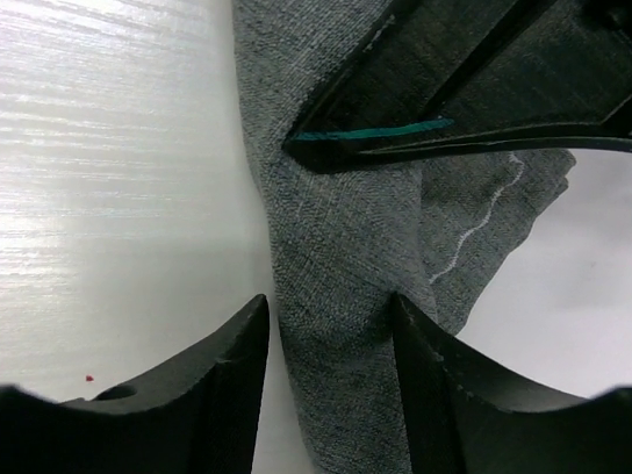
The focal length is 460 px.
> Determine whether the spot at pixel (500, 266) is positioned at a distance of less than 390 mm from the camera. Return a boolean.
true
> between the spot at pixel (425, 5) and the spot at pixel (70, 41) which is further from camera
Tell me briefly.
The spot at pixel (70, 41) is farther.
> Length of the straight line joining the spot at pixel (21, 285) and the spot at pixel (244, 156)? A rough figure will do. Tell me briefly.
I'd say 73 mm.
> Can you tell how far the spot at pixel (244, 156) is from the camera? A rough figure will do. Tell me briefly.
146 mm or so.
